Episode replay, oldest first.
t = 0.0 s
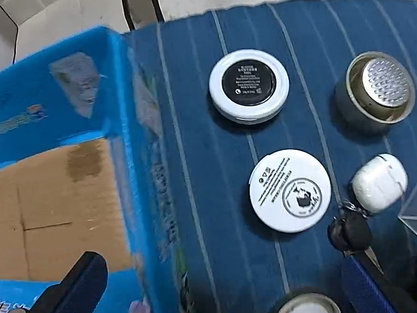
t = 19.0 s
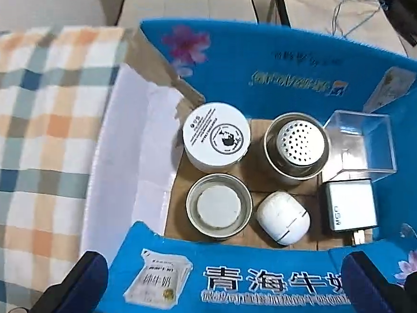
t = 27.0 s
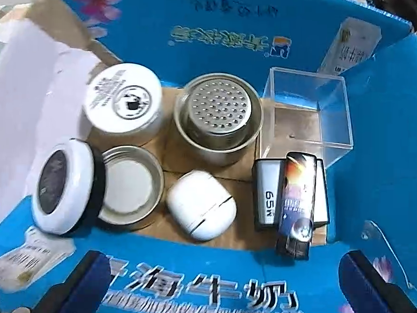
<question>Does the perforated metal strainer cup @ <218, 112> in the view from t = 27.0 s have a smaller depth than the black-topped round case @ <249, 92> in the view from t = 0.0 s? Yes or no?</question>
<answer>Yes</answer>
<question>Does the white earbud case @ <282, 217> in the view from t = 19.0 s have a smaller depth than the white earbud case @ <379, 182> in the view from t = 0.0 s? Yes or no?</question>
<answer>No</answer>
